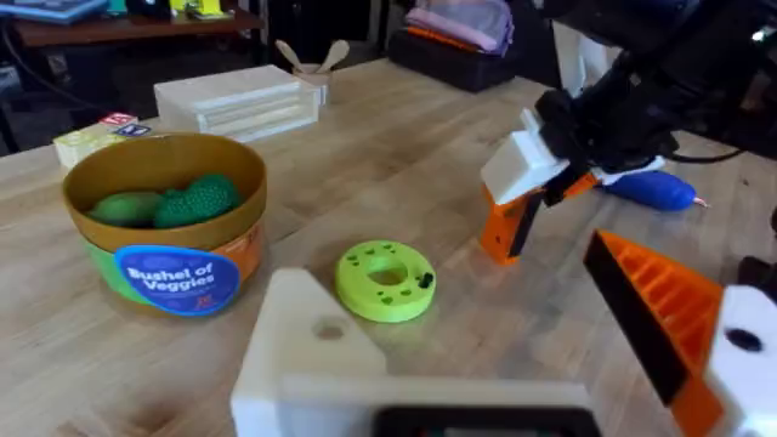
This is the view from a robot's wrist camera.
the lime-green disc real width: 8 centimetres.
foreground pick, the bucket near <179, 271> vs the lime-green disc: The bucket.
